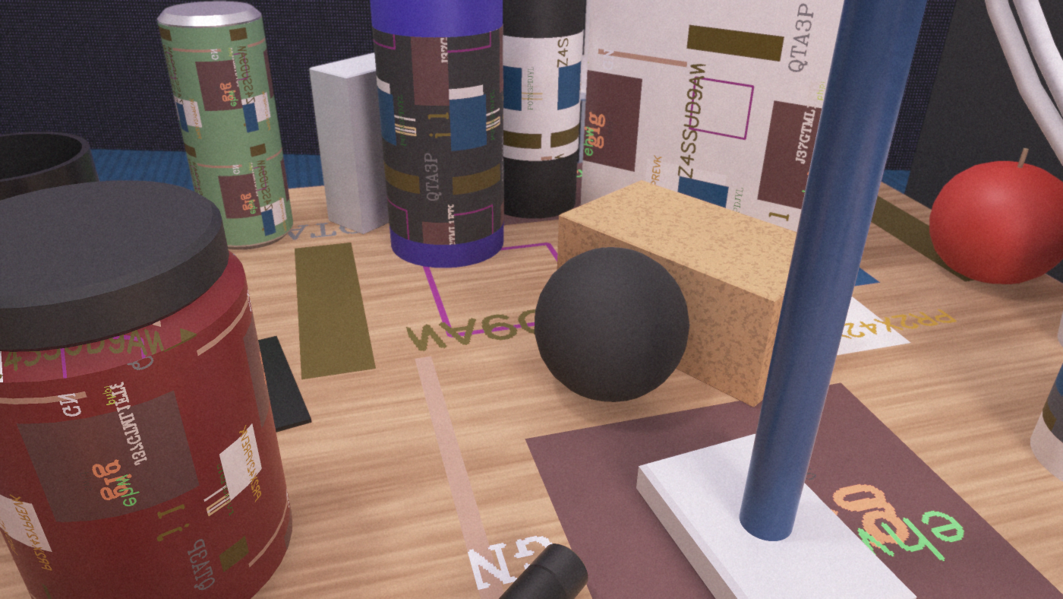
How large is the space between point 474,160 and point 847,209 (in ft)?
0.850

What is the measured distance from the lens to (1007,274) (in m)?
0.420

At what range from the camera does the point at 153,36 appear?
2782mm

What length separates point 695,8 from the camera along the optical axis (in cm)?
43.4

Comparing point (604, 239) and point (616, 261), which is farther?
point (604, 239)

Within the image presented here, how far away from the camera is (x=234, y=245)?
46.2 cm

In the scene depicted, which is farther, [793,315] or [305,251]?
[305,251]

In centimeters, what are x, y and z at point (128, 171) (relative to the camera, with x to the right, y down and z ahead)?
(-145.2, -46.1, 280.9)

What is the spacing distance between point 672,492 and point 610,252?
0.101 m

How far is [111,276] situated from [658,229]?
248 millimetres

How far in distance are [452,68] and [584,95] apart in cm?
179.9

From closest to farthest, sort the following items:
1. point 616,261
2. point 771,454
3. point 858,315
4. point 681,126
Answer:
point 771,454 < point 616,261 < point 858,315 < point 681,126

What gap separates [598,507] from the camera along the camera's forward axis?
11.42 inches

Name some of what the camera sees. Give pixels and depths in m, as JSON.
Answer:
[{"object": "ball", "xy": [611, 324], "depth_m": 0.305}]

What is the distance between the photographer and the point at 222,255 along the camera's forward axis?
0.700ft

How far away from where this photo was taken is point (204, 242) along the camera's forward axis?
7.98 inches

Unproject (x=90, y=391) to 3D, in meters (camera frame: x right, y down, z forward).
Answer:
(-0.105, 0.022, 0.186)

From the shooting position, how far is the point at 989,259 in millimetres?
417
